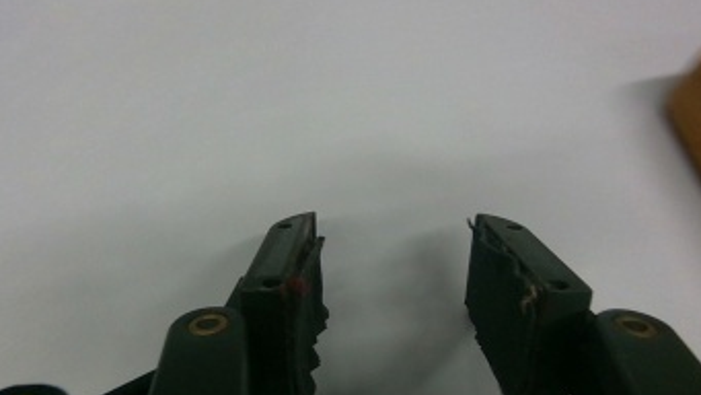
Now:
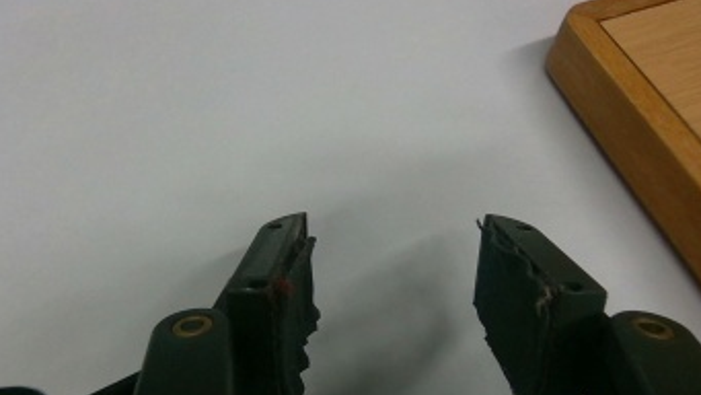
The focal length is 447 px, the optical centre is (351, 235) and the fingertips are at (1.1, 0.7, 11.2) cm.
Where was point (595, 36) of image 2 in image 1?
out of view
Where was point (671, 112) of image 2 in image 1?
out of view
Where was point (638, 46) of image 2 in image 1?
out of view
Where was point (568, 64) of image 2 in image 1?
[695, 107]
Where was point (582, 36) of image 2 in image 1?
out of view
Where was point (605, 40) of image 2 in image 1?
out of view
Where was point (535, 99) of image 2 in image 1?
[646, 139]
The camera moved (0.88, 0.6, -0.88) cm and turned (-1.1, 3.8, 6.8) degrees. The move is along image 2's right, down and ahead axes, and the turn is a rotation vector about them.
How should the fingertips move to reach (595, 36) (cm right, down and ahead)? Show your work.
In image 1: out of view, so can't triangulate
Depth ≈ 13.1 cm
Right of the camera = (x - centre x) * depth / focal length = (595 - 351) * 13.1 / 447 = 7.2 cm
Down from the camera = (y - centre y) * depth / focal length = (36 - 235) * 13.1 / 447 = -5.8 cm
From the fingertips = (right, down, depth) - fingertips = (7.2, -5.8, 13.1) - (1.1, 0.7, 11.2) = (6.1, -6.5, 1.9) cm
Between the fingers? no
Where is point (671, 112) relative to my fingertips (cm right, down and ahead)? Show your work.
In image 1: out of view, so can't triangulate
Depth ≈ 11.9 cm
Right of the camera = (x - centre x) * depth / focal length = (671 - 351) * 11.9 / 447 = 8.5 cm
Down from the camera = (y - centre y) * depth / focal length = (112 - 235) * 11.9 / 447 = -3.3 cm
From the fingertips = (right, down, depth) - fingertips = (8.5, -3.3, 11.9) - (1.1, 0.7, 11.2) = (7.4, -4.0, 0.7) cm
Between the fingers? no
